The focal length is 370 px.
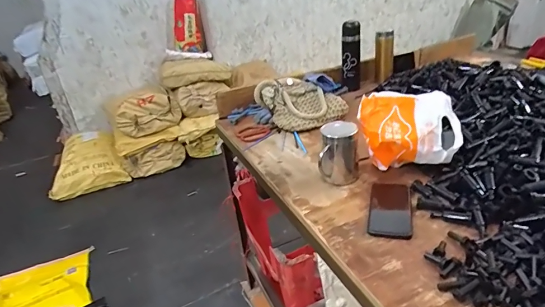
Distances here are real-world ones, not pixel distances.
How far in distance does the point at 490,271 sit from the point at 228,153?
87.6 cm

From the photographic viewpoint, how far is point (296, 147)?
0.962 meters

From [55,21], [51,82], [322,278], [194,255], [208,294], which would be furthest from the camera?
[51,82]

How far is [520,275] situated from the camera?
1.660ft

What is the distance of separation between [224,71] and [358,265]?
1917 millimetres

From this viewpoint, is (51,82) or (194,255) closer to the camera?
(194,255)

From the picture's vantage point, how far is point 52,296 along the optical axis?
1.513m

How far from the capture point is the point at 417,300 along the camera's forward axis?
0.513m

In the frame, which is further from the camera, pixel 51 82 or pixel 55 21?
pixel 51 82

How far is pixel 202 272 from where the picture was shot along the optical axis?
156.3 cm

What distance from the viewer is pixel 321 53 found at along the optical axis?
2701mm

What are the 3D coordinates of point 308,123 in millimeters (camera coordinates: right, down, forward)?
(101, -84, 1020)

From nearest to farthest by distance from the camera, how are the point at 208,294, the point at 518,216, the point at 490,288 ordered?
the point at 490,288
the point at 518,216
the point at 208,294

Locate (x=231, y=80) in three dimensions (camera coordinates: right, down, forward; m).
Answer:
(-0.253, -0.450, 2.248)

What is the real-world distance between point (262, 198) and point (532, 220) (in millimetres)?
831

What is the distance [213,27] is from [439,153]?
1.935m

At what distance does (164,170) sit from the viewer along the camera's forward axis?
90.45 inches

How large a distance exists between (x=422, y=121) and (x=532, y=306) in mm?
369

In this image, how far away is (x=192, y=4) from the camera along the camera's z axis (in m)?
2.437

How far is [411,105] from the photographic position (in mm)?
770

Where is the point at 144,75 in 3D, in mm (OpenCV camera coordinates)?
(-879, -537, 2510)

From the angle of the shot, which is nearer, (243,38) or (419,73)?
(419,73)

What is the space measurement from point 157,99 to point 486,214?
1.864 m
